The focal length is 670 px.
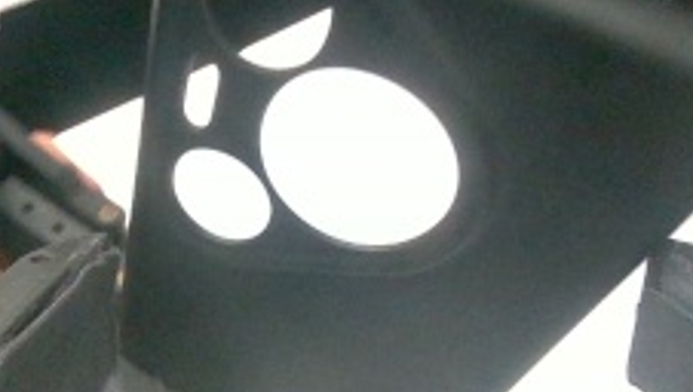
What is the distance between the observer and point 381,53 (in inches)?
3.92

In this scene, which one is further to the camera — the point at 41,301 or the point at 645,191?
the point at 645,191

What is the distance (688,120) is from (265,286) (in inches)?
2.85

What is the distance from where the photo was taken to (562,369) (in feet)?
1.00

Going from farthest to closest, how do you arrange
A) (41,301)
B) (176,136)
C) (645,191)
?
(176,136) → (645,191) → (41,301)

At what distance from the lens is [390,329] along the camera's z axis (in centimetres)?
11.8

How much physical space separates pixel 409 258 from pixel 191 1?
0.177ft

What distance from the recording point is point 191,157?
11.8 cm

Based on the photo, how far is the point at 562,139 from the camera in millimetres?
98

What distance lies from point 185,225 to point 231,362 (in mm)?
34

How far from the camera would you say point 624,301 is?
13.03 inches

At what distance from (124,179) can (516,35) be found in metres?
0.41

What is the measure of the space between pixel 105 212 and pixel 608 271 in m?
0.14

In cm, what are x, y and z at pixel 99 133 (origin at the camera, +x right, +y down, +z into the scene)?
(-19.2, -4.9, 50.9)

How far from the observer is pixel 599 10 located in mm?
91

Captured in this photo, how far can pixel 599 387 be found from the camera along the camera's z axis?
0.966 ft

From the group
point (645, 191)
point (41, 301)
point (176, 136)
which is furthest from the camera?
point (176, 136)

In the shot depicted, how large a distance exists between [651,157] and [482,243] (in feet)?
0.09

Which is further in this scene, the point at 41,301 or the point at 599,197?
the point at 599,197

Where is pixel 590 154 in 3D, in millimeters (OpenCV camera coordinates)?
(35, -6, 98)

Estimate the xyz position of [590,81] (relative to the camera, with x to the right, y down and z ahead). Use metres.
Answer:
(0.033, -0.015, 0.093)

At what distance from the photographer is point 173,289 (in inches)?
5.18
